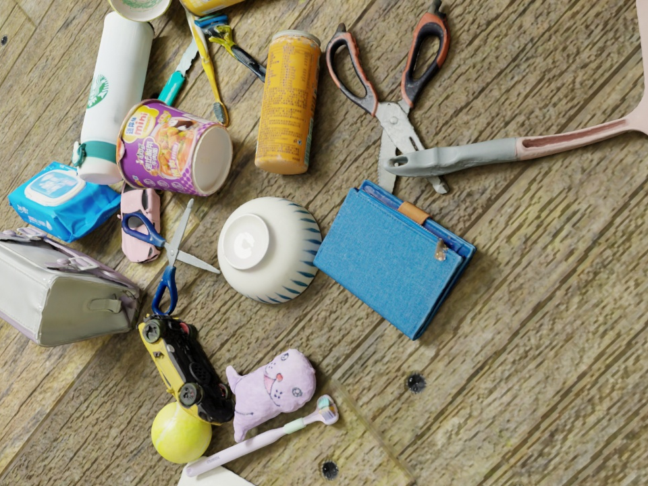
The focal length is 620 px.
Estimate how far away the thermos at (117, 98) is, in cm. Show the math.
Opposite edges: (132, 20), (93, 183)
True size across the view: about 21.5 cm
Apparent size = sqrt((132 - 93)^2 + (183 - 20)^2) = 168 px
Distance from the camera = focal length * true size / apparent size = 620 * 21.5 / 168 = 79.3 cm
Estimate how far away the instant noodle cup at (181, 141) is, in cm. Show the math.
Opposite edges: (116, 147), (232, 147)
True size across the view: about 13.5 cm
Apparent size = 232 - 116 = 116 px
Distance from the camera = focal length * true size / apparent size = 620 * 13.5 / 116 = 72.2 cm
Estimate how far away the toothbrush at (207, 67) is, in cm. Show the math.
Opposite edges: (191, 14), (225, 126)
True size across the view: about 14.6 cm
Apparent size = sqrt((225 - 191)^2 + (126 - 14)^2) = 117 px
Distance from the camera = focal length * true size / apparent size = 620 * 14.6 / 117 = 77.4 cm
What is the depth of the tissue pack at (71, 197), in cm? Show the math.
Opposite edges: (8, 195), (120, 201)
True size across the view: about 14.9 cm
Apparent size = sqrt((120 - 8)^2 + (201 - 195)^2) = 112 px
Distance from the camera = focal length * true size / apparent size = 620 * 14.9 / 112 = 82.5 cm
